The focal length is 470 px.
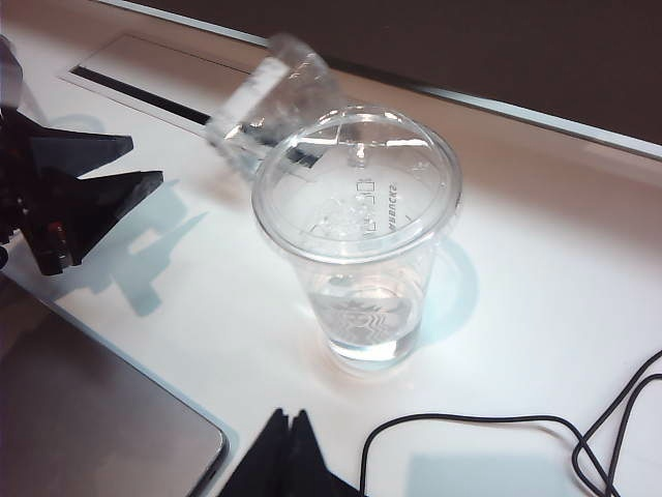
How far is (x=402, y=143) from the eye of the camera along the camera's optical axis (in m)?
0.222

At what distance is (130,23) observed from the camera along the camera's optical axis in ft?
2.135

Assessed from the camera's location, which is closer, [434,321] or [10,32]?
[434,321]

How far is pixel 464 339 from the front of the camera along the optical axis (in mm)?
318

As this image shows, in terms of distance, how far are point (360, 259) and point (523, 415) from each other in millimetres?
171

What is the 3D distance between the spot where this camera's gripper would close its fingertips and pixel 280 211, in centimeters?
12.7

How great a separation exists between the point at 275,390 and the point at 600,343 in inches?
8.41

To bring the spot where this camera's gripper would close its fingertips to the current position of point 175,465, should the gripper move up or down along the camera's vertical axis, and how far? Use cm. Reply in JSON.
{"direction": "down", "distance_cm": 8.7}

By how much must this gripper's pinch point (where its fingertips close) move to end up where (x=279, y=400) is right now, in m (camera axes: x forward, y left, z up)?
(0.211, 0.028, -0.062)

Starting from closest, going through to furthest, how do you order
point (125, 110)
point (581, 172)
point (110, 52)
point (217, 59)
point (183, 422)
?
point (183, 422) < point (581, 172) < point (125, 110) < point (217, 59) < point (110, 52)

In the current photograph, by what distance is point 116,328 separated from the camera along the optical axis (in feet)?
1.162

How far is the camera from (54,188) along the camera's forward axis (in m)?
0.292

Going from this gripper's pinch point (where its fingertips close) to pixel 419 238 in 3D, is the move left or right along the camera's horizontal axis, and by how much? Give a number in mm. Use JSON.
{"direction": "right", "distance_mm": 43}

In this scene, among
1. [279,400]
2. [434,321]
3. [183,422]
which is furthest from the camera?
[434,321]

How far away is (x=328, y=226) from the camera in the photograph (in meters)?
0.202

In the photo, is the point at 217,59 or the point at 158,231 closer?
the point at 158,231

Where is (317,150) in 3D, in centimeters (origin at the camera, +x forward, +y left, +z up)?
(22.7, 1.0, 4.7)

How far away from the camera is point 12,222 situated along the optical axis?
28.3 cm

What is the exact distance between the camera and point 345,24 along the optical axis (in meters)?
0.461

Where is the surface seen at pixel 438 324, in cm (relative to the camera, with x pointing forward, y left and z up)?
(32.7, -7.0, -5.4)

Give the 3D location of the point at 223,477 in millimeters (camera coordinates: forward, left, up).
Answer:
(280, 67, -136)

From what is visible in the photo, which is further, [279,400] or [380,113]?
[279,400]

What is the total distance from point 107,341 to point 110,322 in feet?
0.052

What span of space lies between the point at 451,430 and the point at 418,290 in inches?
3.99

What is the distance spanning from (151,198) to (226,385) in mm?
206

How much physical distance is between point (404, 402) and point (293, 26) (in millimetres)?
402

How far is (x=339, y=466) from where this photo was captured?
278mm
